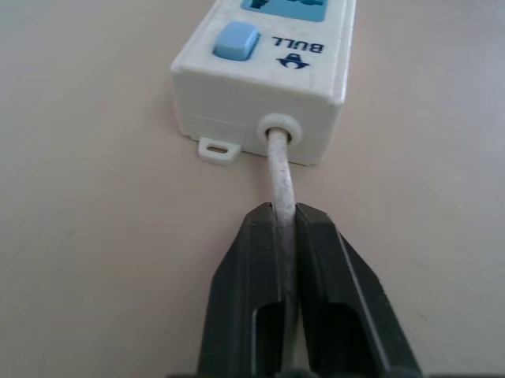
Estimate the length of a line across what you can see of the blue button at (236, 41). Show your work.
Actual size ≈ 1.3 cm
Opposite edges: (218, 34), (254, 48)
Size in the image = √((254 - 218)² + (48 - 34)²) = 39 px
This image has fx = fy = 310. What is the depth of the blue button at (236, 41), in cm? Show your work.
Distance = focal length × actual size / size in the image = 310 × 1.3 / 39 = 10.3 cm
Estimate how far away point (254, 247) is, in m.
0.07
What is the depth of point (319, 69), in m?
0.10
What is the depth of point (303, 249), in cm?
7.5
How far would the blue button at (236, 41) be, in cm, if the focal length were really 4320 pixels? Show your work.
Distance = focal length × actual size / size in the image = 4320 × 1.3 / 39 = 144.0 cm
